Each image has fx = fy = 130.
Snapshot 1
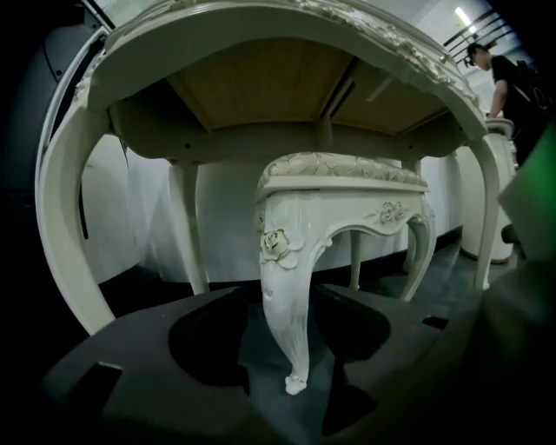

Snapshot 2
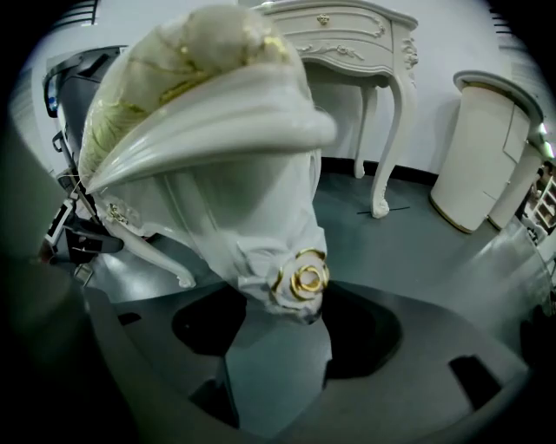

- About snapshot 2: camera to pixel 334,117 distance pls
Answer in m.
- 0.618 metres
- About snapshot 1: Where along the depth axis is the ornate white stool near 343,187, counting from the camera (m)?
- 0.126 metres
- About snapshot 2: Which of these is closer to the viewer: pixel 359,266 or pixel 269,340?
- pixel 269,340
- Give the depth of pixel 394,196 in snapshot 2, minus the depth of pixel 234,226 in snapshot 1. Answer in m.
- 0.133 metres
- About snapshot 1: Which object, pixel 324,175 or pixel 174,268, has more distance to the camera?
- pixel 174,268
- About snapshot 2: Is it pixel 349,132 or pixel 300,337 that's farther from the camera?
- pixel 349,132
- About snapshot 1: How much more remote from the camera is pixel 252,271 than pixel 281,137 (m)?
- 0.111 metres
